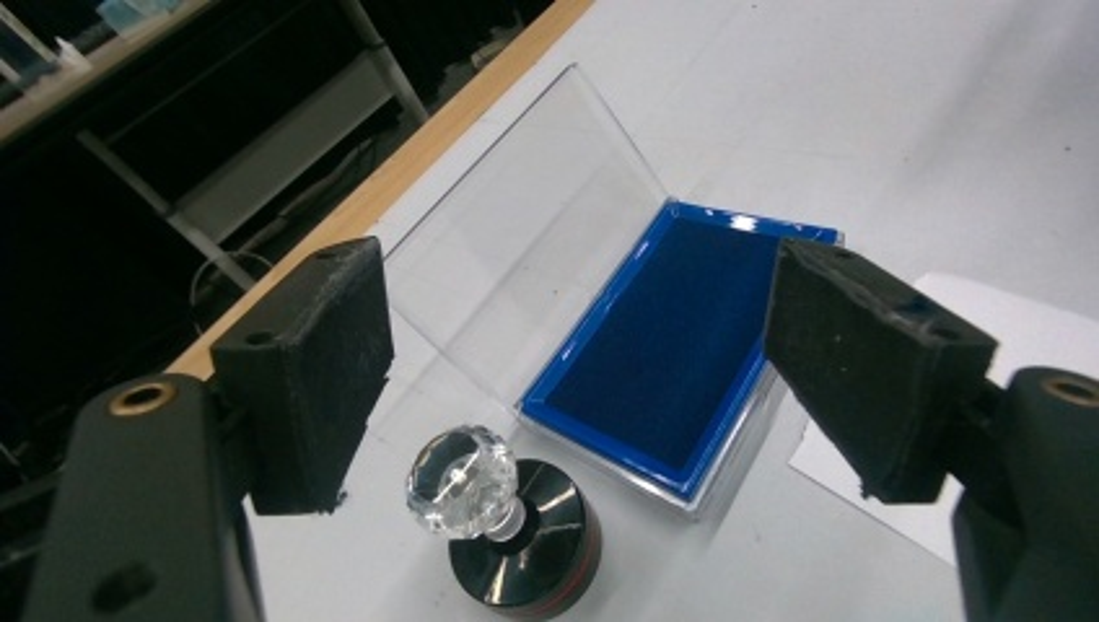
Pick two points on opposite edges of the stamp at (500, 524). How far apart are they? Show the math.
True span ≈ 5.0 cm
Edge pixels: (454, 571), (556, 468)
Span in the image = sqrt((556 - 454)^2 + (571 - 468)^2) = 145 px
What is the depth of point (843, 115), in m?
0.30
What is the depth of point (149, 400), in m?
0.07
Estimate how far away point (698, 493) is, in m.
0.19
